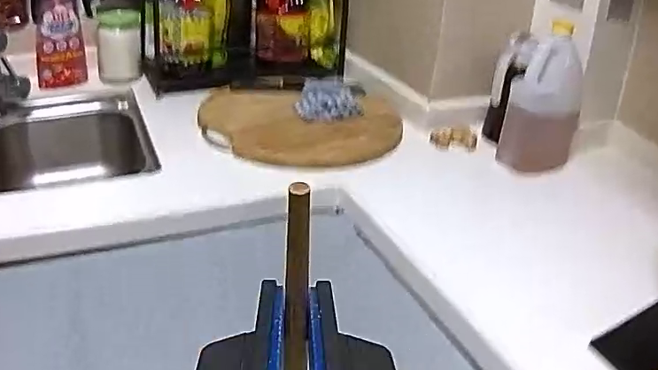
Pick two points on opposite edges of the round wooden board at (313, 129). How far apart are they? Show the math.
Actual span ~ 33.8 cm
Edges: (200, 126), (402, 132)
Apparent span = sqrt((402 - 200)**2 + (132 - 126)**2) = 202 px
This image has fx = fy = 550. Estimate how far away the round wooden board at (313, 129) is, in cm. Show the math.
Distance = focal length * actual span / apparent span = 550 * 33.8 / 202 = 92.0 cm
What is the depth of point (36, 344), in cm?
51.1
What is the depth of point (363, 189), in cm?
75.9
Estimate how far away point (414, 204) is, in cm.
72.9
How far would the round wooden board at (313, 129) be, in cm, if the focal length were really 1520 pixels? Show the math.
Distance = focal length * actual span / apparent span = 1520 * 33.8 / 202 = 254.3 cm
